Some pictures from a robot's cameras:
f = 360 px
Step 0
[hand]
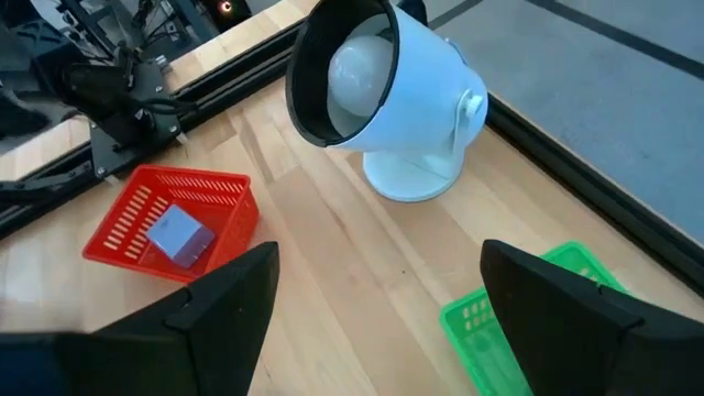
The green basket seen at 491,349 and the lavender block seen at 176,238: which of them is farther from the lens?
The lavender block lies farther out.
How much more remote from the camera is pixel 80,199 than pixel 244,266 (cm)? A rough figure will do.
Roughly 39 centimetres.
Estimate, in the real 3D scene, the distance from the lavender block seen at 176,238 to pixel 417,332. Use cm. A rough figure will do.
I get 26 centimetres.
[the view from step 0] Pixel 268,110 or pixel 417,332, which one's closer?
That's pixel 417,332.
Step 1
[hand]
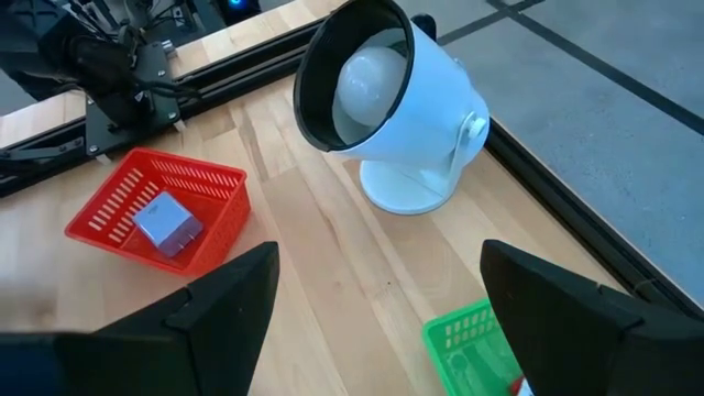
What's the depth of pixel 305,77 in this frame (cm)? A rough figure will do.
It's 28 centimetres away.
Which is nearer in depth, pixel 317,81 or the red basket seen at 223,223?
Pixel 317,81 is nearer the lens.
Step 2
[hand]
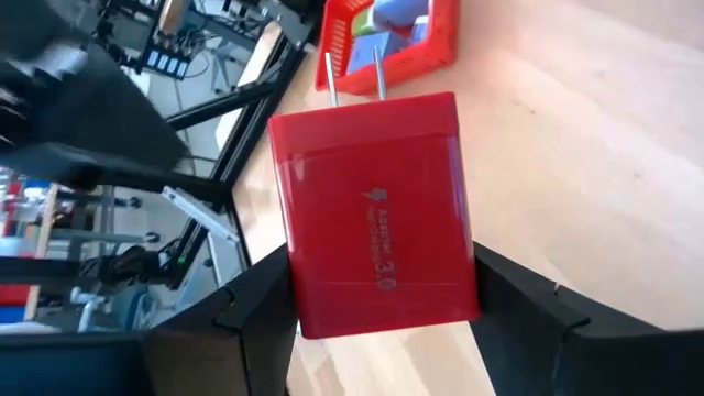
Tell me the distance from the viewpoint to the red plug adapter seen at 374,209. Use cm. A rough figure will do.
The camera is 9 centimetres from the red plug adapter seen at 374,209.
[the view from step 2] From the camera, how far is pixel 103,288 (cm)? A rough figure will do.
Pixel 103,288 sits about 65 centimetres away.
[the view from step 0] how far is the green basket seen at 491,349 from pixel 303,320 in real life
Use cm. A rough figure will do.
Just about 16 centimetres.
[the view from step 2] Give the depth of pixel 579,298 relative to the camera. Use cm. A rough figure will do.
It's 7 centimetres away.
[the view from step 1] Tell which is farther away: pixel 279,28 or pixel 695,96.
Pixel 695,96 lies farther out.
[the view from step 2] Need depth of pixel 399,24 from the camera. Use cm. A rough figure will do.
The depth is 37 centimetres.
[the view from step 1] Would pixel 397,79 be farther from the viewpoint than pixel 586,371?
yes
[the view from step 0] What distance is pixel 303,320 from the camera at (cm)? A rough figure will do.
It's about 32 centimetres away.
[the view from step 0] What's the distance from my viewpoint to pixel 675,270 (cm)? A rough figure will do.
It's roughly 27 centimetres from the lens.
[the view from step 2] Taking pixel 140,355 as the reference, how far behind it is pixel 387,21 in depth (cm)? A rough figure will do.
Something like 34 centimetres.
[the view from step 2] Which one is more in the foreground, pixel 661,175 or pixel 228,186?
Pixel 661,175, I think.
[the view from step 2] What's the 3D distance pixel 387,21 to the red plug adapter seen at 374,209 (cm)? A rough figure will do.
I'd say 35 centimetres.
